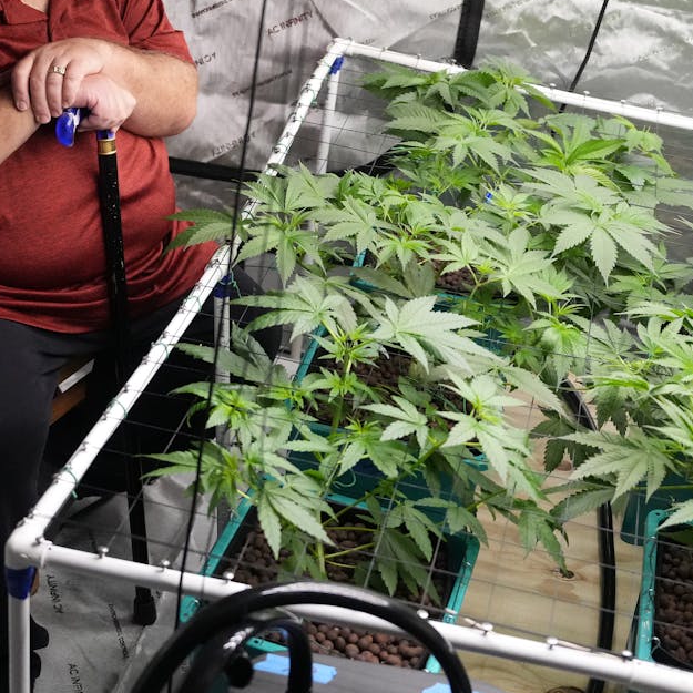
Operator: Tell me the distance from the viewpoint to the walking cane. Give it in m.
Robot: 2.74
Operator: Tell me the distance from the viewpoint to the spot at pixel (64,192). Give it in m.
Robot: 2.66
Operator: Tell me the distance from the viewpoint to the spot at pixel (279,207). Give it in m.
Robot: 2.55
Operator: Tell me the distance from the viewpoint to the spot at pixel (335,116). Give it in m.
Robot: 3.40
